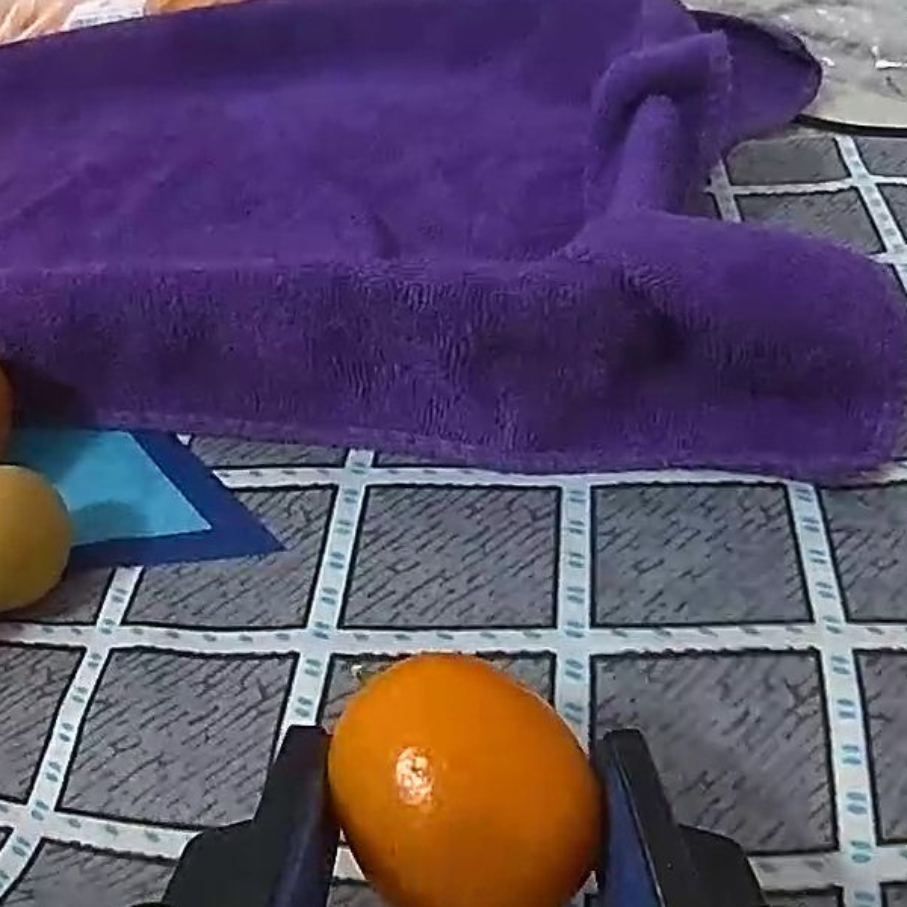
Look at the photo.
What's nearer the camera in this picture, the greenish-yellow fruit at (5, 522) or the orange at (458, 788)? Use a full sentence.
Looking at the greenish-yellow fruit at (5, 522) and the orange at (458, 788), the camera sits closer to the orange.
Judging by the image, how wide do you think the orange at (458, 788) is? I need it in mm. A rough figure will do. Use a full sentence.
The real-world width of the orange at (458, 788) is close to 34 millimeters.
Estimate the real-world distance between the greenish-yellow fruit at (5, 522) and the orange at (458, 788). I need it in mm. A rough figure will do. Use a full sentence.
The distance from the greenish-yellow fruit at (5, 522) to the orange at (458, 788) is 108 millimeters.
